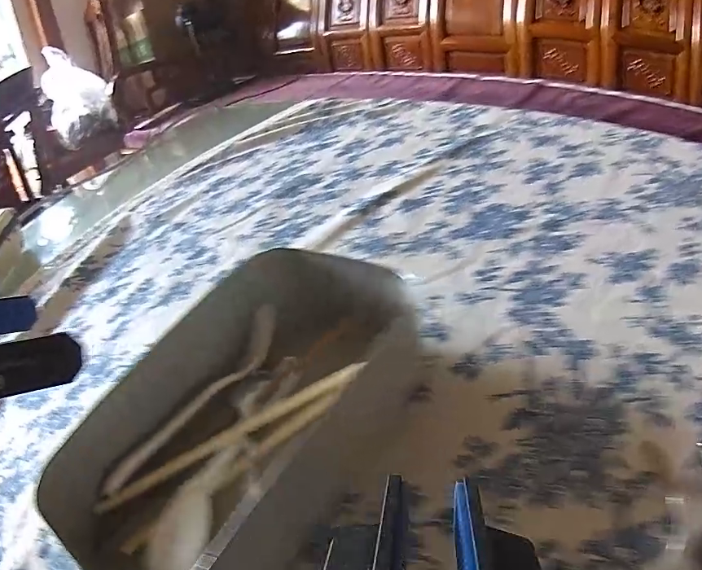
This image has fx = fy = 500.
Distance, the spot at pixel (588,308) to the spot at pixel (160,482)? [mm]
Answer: 273 millimeters
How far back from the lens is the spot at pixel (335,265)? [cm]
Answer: 29.4 centimeters
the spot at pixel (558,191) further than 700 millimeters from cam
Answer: no
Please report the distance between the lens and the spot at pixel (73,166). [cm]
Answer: 161.1 centimeters
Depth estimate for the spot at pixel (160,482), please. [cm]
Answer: 24.6 centimeters
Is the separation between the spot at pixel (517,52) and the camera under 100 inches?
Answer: yes
